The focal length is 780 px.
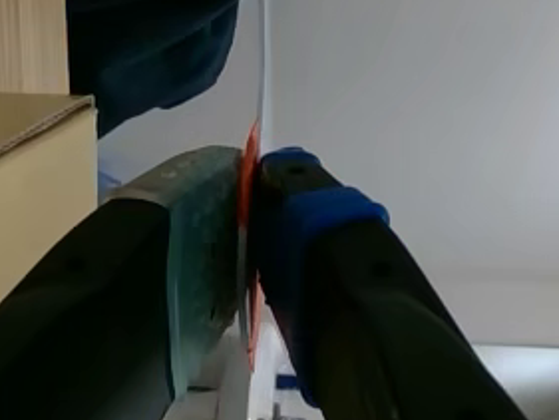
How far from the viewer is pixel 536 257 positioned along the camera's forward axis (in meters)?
2.245

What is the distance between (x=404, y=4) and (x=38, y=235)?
48.40 inches

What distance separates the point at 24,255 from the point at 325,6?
4.072 feet

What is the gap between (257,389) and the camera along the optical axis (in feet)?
7.097

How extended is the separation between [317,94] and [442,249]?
83.4 centimetres

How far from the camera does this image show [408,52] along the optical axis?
57.24 inches

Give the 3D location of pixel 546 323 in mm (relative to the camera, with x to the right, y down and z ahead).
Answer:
(829, 351, 2400)

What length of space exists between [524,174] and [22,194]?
175.8 centimetres

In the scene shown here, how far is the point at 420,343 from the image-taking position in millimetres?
76

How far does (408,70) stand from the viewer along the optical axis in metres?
1.507

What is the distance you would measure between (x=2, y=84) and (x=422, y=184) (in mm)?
1593

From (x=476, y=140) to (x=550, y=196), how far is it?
321 millimetres

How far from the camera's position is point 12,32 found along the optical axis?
0.409 meters

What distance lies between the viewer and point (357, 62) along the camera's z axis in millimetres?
1505

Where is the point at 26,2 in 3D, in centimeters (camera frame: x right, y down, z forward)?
(-13.7, -11.3, 42.4)

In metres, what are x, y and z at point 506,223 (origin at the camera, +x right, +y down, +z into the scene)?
(0.608, 0.036, 2.063)

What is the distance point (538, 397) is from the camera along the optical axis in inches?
101.72

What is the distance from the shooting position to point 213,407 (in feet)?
7.292
